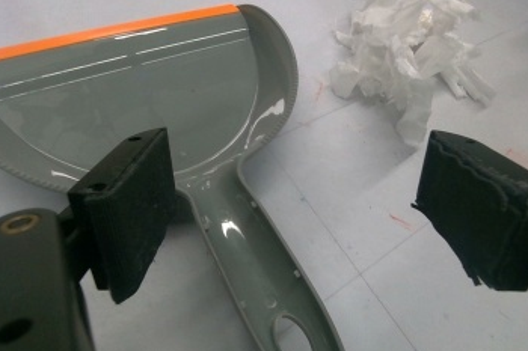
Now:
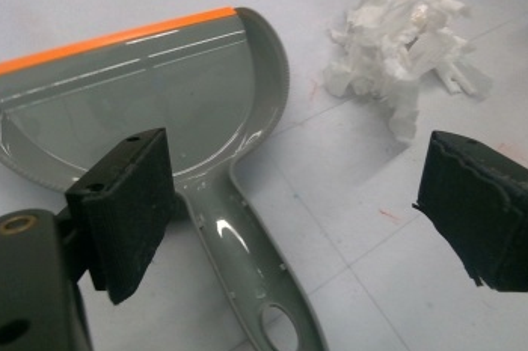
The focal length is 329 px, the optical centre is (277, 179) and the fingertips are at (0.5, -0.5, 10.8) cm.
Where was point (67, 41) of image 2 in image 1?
[57, 32]
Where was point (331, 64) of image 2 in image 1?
[337, 63]
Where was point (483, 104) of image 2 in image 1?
[489, 110]
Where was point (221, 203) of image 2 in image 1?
[227, 204]
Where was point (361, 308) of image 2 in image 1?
[375, 319]
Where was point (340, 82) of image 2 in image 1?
[347, 82]
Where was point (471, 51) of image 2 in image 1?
[477, 57]
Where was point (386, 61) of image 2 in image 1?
[398, 60]
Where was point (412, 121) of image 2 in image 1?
[422, 123]
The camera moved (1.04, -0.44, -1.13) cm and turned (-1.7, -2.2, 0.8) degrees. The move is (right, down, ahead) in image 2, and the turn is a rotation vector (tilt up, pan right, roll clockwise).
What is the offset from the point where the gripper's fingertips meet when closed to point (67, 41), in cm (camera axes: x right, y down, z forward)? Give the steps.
In image 1: (57, 32)
Lens distortion: small
With the camera's turn undone = (57, 32) rotated by (1.7, 2.2, -0.8) degrees = (70, 27)
Disparity in y = 27 - 41 = -14 px
Pixels from centre = 27 - 179 = -152 px
Depth = (focal length * move down - pixels from centre * move ahead) / disparity = (329 * (-0.44) - (-152) * (-1.13)) / (-14) = (-144.76 - 171.76) / (-14) = -316.52 / (-14) = 22.6 cm
Right of the camera ~ -14.7 cm
Down from the camera ~ -9.6 cm
From the fingertips = (right, down, depth) - fingertips = (-14.7, -9.6, 22.6) - (0.5, -0.5, 10.8) = (-15.2, -9.1, 11.8) cm
Between the fingers? no
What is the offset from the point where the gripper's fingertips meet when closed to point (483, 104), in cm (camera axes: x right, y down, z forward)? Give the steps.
In image 1: (489, 110)
Lens distortion: small
With the camera's turn undone = (489, 110) rotated by (1.7, 2.2, -0.8) degrees = (508, 95)
Disparity in x = 508 - 483 = 25 px
Pixels from centre = 508 - 277 = 231 px
Depth = (focal length * move right - pixels from centre * move ahead) / disparity = (329 * 1.04 - 231 * (-1.13)) / 25 = (342.16 - (-261.03)) / 25 = 603.19 / 25 = 24.1 cm
Right of the camera ~ 15.2 cm
Down from the camera ~ -5.6 cm
From the fingertips = (right, down, depth) - fingertips = (15.2, -5.6, 24.1) - (0.5, -0.5, 10.8) = (14.7, -5.1, 13.3) cm
Between the fingers? no
